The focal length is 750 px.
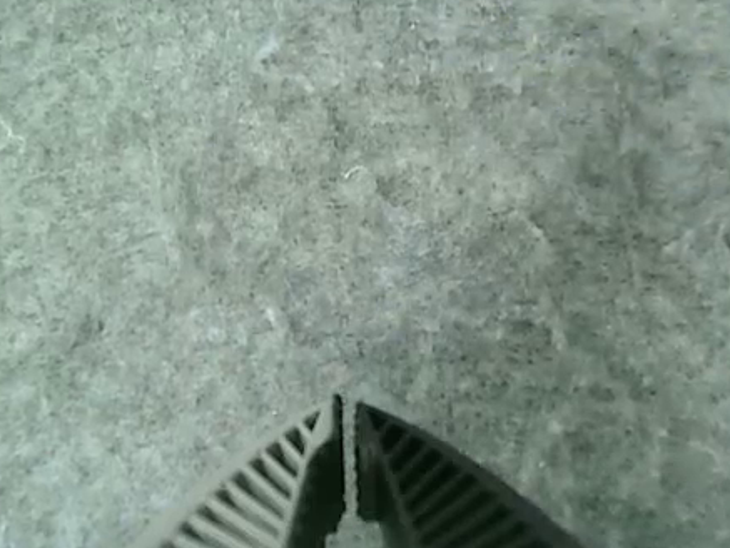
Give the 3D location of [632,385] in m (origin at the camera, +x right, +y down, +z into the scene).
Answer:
(0.054, 0.022, 0.150)

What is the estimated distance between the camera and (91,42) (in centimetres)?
18.9

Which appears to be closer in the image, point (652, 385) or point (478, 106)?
point (652, 385)

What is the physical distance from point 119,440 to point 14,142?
7.6 centimetres

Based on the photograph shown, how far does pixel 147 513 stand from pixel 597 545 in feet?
0.290

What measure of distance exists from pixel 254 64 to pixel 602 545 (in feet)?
0.429

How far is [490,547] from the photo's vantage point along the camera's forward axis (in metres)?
0.094

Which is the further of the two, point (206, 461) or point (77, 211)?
point (77, 211)

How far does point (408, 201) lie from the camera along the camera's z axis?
16.7 cm

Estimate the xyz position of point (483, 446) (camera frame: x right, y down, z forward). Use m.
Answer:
(0.024, 0.035, 0.149)

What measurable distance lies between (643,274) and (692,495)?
0.148ft

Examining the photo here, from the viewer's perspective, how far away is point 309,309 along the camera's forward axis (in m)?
0.161

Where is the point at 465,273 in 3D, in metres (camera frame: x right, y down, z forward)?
(0.021, 0.000, 0.160)

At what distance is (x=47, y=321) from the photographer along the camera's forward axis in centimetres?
16.7

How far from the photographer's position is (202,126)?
17.8 centimetres

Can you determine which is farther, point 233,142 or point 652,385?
point 233,142

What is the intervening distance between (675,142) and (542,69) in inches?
1.35

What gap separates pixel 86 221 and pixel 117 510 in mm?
64

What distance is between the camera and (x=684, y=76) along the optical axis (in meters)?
0.170

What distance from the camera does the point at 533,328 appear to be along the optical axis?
15.5 cm

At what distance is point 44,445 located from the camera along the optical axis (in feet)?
0.520
